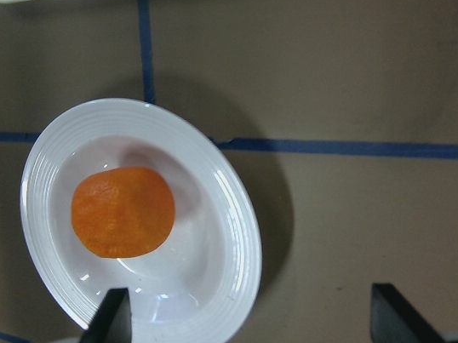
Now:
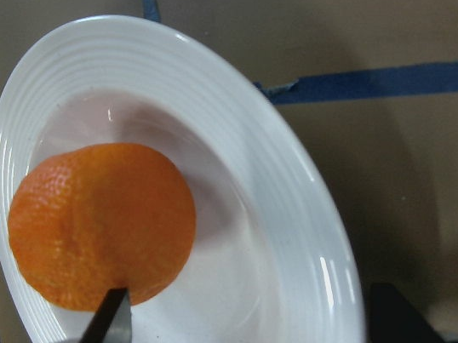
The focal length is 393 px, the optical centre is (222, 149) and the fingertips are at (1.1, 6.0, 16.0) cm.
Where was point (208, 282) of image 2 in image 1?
[177, 243]
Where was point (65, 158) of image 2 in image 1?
[113, 177]
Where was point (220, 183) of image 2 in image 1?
[189, 188]
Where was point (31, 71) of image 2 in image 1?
[72, 120]
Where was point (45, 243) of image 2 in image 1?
[107, 221]
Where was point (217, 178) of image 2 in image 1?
[187, 185]
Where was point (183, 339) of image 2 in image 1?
[158, 278]
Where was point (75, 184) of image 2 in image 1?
[125, 191]
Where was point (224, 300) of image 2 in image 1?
[186, 254]
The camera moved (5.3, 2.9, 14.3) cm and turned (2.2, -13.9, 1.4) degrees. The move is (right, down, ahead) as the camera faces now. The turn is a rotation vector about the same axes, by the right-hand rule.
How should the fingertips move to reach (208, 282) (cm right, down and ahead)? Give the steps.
Match in image 1: (177, 243)
Lens distortion: small
With the camera's turn undone = (177, 243) rotated by (-2.2, 13.9, -1.4) degrees = (275, 259)
Parallax in x = 275 − 208 = 67 px
Pixels from centre = 275 − 222 = 53 px
Depth = (focal length × move right − pixels from centre × move ahead) / parallax = (393 × 5.3 − 53 × 14.3) / 67 = (2082.9 − 757.9) / 67 = 1325 / 67 = 19.8 cm
Right of the camera = (x − centre x) × depth / focal length = (208 − 222) × 19.8 / 393 = -0.7 cm
Down from the camera = (y − centre y) × depth / focal length = (282 − 149) × 19.8 / 393 = 6.7 cm
Offset = (right, down, depth) − fingertips = (-0.7, 6.7, 19.8) − (1.1, 6.0, 16.0) = (-1.8, 0.7, 3.8) cm
Between the fingers? no
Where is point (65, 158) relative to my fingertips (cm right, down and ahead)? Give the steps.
Match in image 1: (113, 177)
Lens distortion: small
With the camera's turn undone = (113, 177) rotated by (-2.2, 13.9, -1.4) degrees = (212, 192)
Parallax in x = 212 − 65 = 147 px
Pixels from centre = 212 − 222 = -10 px
Depth = (focal length × move right − pixels from centre × move ahead) / parallax = (393 × 5.3 − (-10) × 14.3) / 147 = (2082.9 − (-143)) / 147 = 2225.9 / 147 = 15.1 cm
Right of the camera = (x − centre x) × depth / focal length = (65 − 222) × 15.1 / 393 = -6.0 cm
Down from the camera = (y − centre y) × depth / focal length = (158 − 149) × 15.1 / 393 = 0.3 cm
Offset = (right, down, depth) − fingertips = (-6.0, 0.3, 15.1) − (1.1, 6.0, 16.0) = (-7.1, -5.7, -0.9) cm
Between the fingers? no
